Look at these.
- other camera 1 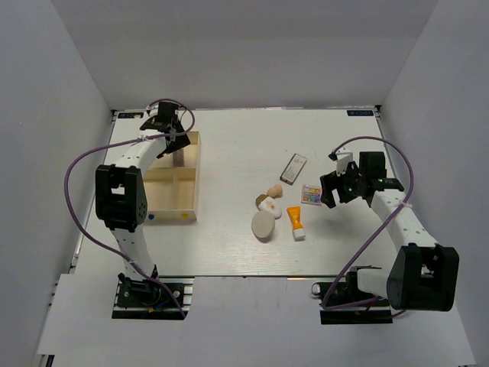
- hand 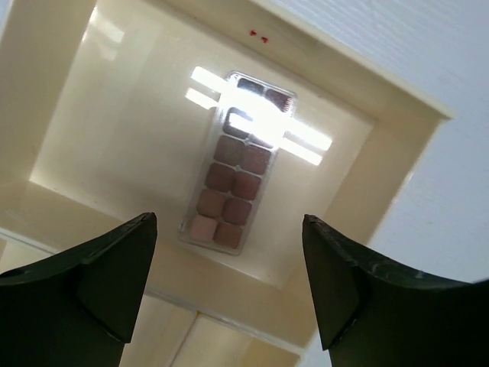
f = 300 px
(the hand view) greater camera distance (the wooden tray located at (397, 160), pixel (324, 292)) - the wooden tray located at (397, 160)
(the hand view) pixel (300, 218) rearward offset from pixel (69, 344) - 16.4 centimetres
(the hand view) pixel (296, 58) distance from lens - 18.4 centimetres
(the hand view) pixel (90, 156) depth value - 22.0 centimetres
